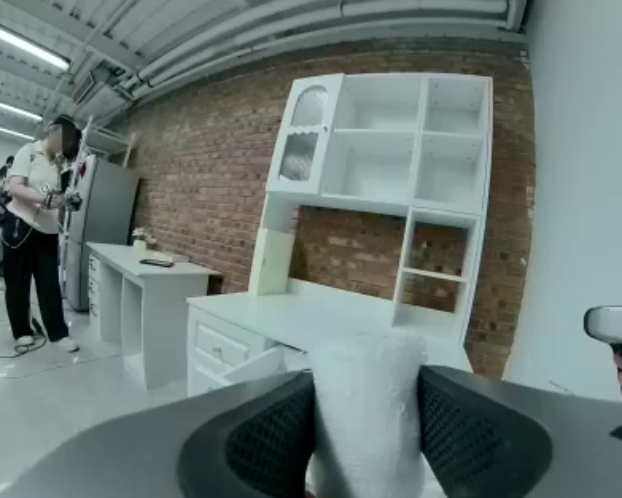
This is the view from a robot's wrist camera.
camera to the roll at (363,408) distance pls about 7.8 centimeters
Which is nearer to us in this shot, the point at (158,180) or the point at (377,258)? the point at (377,258)
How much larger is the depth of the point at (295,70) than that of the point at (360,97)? about 40.4 centimeters
